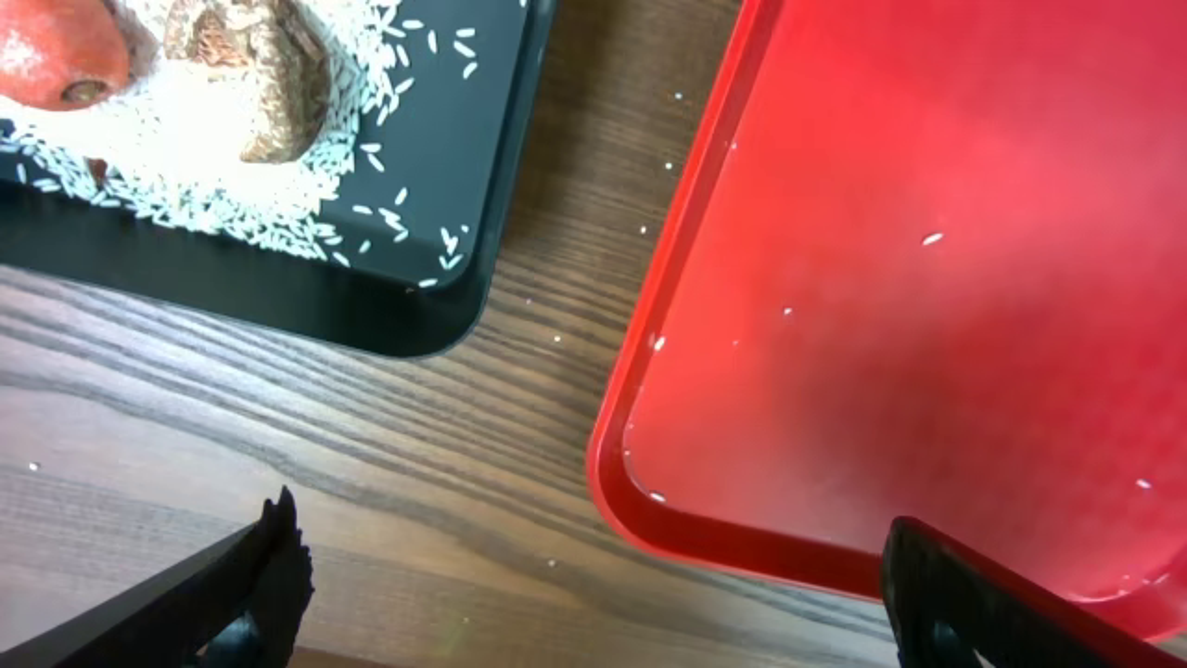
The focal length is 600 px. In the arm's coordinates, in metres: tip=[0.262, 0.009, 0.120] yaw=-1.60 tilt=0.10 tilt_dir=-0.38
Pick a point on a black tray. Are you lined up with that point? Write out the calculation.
Black tray: at (336, 305)
Going straight down, the gripper lands at: (579, 300)
Error right in the image ≈ -0.078 m
Error up in the image ≈ 0.006 m
Image right, in the arm's axes = (cos(yaw), sin(yaw)) = (cos(-1.60), sin(-1.60)) = (-0.029, -1.000)
Image up, in the arm's axes = (-sin(yaw), cos(yaw)) = (1.000, -0.029)
Move = error right × image right + error up × image up = -0.078 × (-0.029, -1.000) + 0.006 × (1.000, -0.029) = (0.008, 0.078) m
New position = tip + move = (0.262, 0.009) + (0.008, 0.078) = (0.270, 0.087) m
Distance to move = √(0.008² + 0.078²) = 0.078 m
Lined up (within 0.02 m)? 0.078 ≥ 0.02, so no
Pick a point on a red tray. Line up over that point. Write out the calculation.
Red tray: at (904, 351)
Going straight down, the gripper lands at: (579, 300)
Error right in the image ≈ 0.126 m
Error up in the image ≈ -0.020 m
Image right, in the arm's axes = (cos(yaw), sin(yaw)) = (cos(-1.60), sin(-1.60)) = (-0.029, -1.000)
Image up, in the arm's axes = (-sin(yaw), cos(yaw)) = (1.000, -0.029)
Move = error right × image right + error up × image up = 0.126 × (-0.029, -1.000) + (-0.020) × (1.000, -0.029) = (-0.024, -0.125) m
New position = tip + move = (0.262, 0.009) + (-0.024, -0.125) = (0.238, -0.116) m
Distance to move = √((-0.024)² + (-0.125)²) = 0.127 m
Lined up before moving (within 0.02 m)? 0.127 ≥ 0.02, so no
